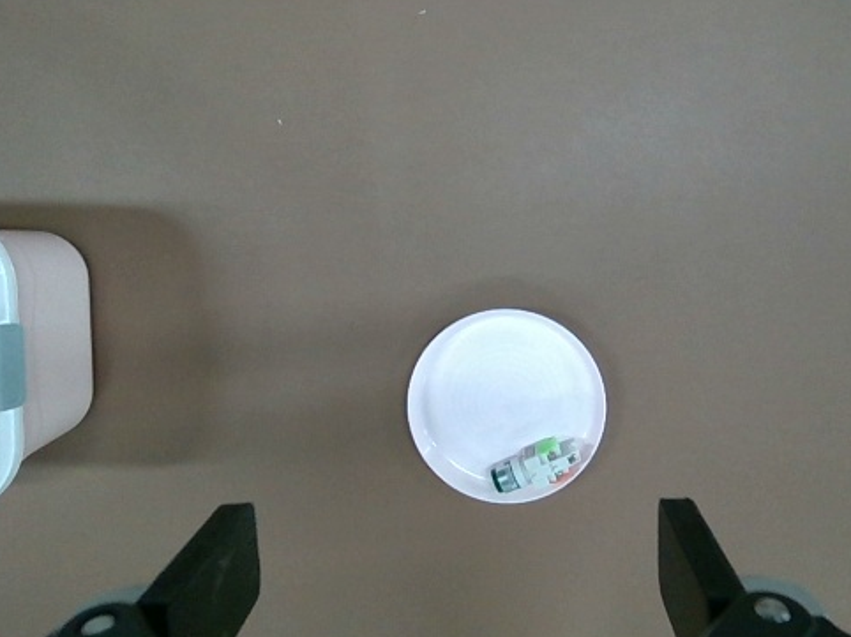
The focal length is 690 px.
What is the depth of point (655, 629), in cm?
65.9
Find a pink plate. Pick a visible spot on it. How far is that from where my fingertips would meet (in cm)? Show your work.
Where the fingertips would meet: pixel (458, 514), depth ~ 16.4 cm
Pink plate: pixel (482, 387), depth ~ 64.5 cm
Forward = object depth - fingertip depth = 64.5 - 16.4 = 48.1 cm
Right of the fingertips ~ -0.9 cm
Down from the fingertips ~ 5.5 cm
Distance = sqrt(forward**2 + right**2 + down**2) = sqrt(48.1**2 + (-0.9)**2 + 5.5**2) = 48.4 cm
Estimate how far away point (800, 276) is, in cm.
62.8
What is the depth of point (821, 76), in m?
0.614
